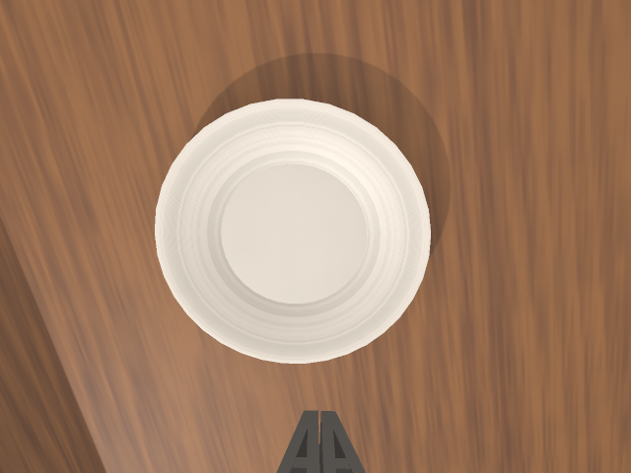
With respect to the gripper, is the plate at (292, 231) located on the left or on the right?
Left.
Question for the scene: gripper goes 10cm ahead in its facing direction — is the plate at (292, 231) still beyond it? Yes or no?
Yes.
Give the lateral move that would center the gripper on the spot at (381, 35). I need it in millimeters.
36mm to the right.
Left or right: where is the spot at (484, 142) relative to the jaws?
Right.
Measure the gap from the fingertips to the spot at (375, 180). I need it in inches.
Roughly 6.3in.
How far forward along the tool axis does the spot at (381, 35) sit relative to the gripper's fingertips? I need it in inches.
Roughly 6.4in.
